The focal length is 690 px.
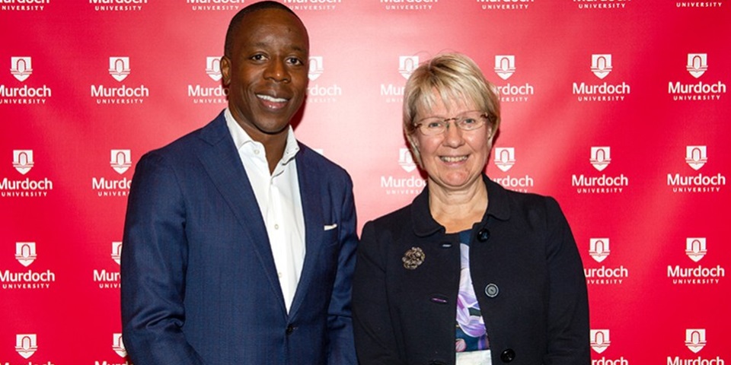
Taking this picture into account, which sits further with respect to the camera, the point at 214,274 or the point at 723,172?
the point at 723,172

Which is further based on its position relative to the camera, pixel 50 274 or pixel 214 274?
pixel 50 274

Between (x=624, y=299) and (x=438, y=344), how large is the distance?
1.40 m

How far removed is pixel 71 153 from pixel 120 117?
0.27 metres

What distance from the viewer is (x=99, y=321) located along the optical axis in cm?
310

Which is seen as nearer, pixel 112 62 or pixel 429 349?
pixel 429 349

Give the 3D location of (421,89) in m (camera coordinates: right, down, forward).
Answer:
(0.18, -0.30, 2.22)

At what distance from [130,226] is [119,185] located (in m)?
1.13

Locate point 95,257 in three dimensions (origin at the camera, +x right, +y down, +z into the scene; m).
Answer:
(-1.20, 0.33, 3.08)

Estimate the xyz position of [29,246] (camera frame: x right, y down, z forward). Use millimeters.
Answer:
(-1480, 283, 3053)

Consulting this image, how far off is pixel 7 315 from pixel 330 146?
63.9 inches

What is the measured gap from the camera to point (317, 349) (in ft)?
7.55

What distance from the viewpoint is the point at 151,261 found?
2.01 meters

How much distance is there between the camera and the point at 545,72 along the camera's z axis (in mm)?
3082

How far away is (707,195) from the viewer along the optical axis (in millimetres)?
3092

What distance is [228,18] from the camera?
10.0 feet

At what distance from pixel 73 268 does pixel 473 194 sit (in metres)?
1.86

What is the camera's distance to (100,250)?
3.07m

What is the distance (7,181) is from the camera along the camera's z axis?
3061 millimetres

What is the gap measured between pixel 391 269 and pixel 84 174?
160 cm

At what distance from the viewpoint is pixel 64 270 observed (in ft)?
10.1
